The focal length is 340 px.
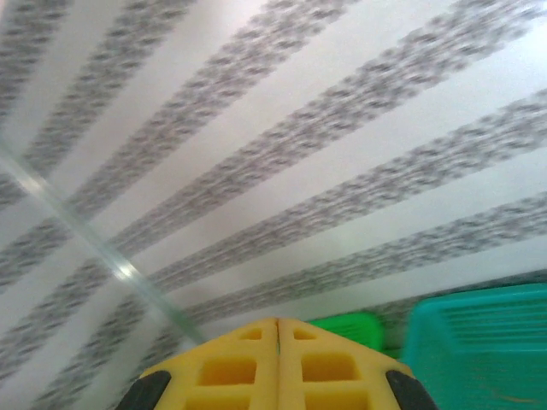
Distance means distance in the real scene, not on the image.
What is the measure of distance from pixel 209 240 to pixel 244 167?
216 millimetres

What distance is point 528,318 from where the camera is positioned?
0.494 meters

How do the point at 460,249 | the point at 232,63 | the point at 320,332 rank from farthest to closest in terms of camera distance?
the point at 460,249 → the point at 232,63 → the point at 320,332

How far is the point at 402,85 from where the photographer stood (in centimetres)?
42.6

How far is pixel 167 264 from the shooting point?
32.60 inches

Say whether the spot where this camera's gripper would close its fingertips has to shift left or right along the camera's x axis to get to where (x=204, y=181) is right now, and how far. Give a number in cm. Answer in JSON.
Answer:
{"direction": "left", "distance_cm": 13.1}

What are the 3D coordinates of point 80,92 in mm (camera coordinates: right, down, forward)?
(-357, -214, 615)

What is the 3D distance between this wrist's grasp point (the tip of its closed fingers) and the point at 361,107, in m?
0.422

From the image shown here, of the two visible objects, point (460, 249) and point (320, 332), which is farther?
point (460, 249)

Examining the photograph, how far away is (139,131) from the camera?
620 mm

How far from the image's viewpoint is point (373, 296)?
0.654 m

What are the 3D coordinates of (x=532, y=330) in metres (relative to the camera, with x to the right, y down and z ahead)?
(0.389, 0.184, 0.500)

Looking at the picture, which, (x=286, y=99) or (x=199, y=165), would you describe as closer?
(x=286, y=99)

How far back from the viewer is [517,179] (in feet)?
1.449

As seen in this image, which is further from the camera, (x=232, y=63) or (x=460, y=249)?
(x=460, y=249)

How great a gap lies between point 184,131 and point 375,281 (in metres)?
0.443

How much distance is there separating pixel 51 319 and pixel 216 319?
1.242 feet

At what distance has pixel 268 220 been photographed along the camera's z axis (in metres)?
0.636

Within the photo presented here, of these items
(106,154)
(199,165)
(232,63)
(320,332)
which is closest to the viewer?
(320,332)

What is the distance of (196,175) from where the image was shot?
634mm

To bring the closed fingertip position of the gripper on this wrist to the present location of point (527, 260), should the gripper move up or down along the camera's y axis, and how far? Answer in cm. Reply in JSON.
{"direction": "down", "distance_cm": 4.2}

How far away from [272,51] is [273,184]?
0.215 m

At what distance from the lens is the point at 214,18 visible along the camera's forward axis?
460mm

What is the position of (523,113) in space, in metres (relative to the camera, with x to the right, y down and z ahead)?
(0.298, -0.114, 0.397)

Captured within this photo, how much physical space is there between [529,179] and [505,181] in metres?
0.026

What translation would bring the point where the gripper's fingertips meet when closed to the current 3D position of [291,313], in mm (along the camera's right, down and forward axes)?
(39, 203, 672)

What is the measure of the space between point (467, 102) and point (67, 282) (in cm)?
86.2
